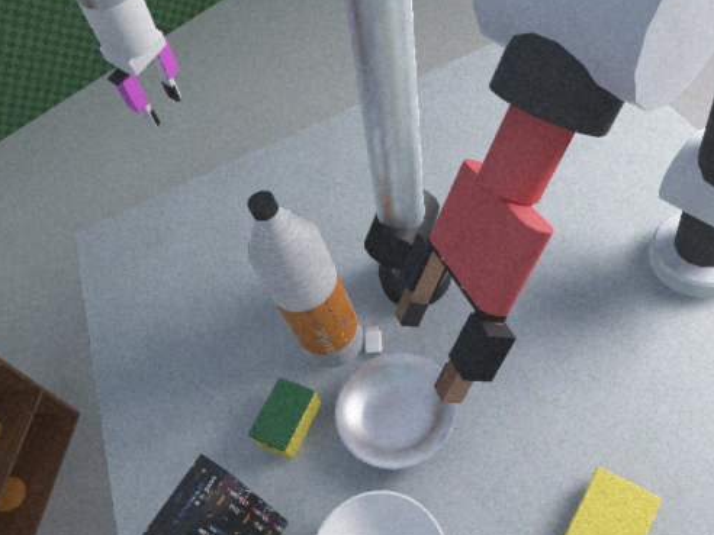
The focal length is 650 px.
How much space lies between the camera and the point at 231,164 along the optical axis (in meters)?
1.199

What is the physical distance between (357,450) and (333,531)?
3.96 inches

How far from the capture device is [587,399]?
2.629ft

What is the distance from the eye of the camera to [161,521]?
62.4cm

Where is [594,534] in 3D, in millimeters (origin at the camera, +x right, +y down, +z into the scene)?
(251, 282, 684)

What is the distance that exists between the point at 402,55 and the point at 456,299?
16.48 inches

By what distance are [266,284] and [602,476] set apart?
0.434 metres

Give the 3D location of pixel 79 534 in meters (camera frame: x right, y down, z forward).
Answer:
(-0.657, 0.631, 1.528)

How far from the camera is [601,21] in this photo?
0.308m

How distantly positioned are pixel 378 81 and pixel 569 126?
0.988ft

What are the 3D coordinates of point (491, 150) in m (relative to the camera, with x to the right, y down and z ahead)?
(0.082, -0.072, 0.393)

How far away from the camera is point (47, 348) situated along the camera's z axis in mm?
1878

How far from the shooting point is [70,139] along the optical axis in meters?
2.441

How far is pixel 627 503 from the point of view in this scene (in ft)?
2.276

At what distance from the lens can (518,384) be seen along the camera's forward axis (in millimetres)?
832

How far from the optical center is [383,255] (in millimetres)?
852
